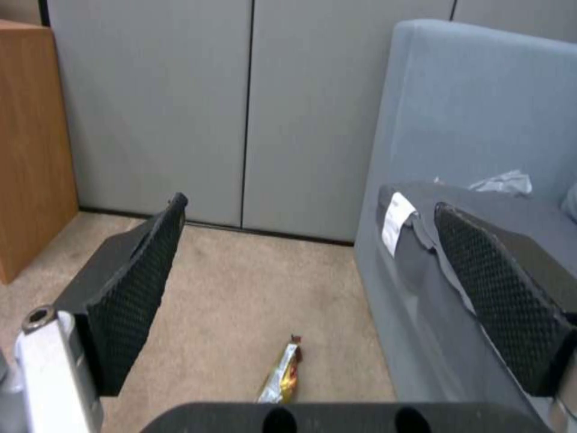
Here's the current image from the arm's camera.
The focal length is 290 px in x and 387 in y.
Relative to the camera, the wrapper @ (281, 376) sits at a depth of 23.1 in.
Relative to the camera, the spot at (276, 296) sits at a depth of 31.8 in.
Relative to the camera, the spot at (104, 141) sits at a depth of 36.0 in.
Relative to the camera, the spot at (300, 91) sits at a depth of 34.5 in.
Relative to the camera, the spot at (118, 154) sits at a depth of 36.6 in.
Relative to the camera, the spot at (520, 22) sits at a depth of 32.6 in.
